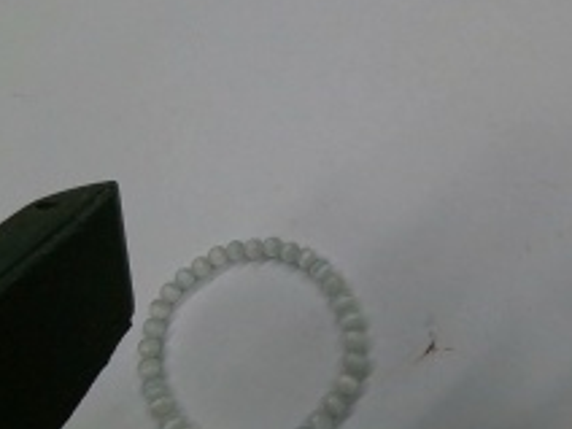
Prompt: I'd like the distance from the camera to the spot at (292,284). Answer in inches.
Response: 6.8 inches or so.

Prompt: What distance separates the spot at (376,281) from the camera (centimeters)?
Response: Depth: 16.6 centimeters.

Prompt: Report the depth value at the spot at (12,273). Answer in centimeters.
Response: The camera is 7.4 centimeters from the spot at (12,273).

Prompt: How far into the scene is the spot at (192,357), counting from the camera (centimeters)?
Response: 17.3 centimeters from the camera.

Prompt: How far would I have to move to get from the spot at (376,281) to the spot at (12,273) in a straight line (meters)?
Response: About 0.110 meters apart.

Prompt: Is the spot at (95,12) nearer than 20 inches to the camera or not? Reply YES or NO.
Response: YES

